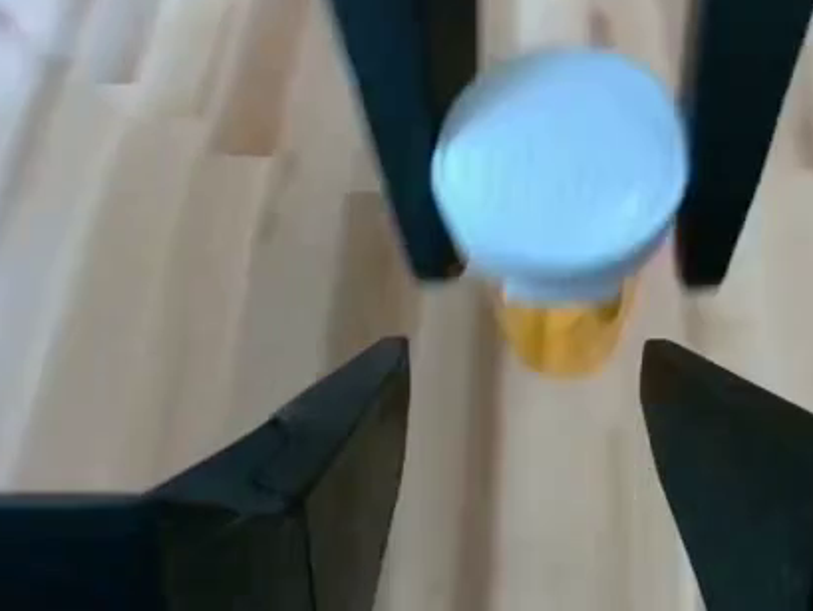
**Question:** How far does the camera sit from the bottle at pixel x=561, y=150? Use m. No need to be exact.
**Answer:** Around 0.08 m

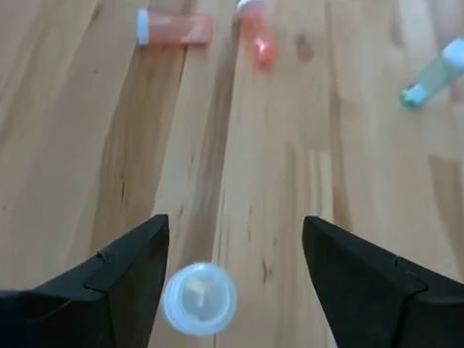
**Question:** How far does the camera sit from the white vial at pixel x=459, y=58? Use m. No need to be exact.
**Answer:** Around 0.24 m

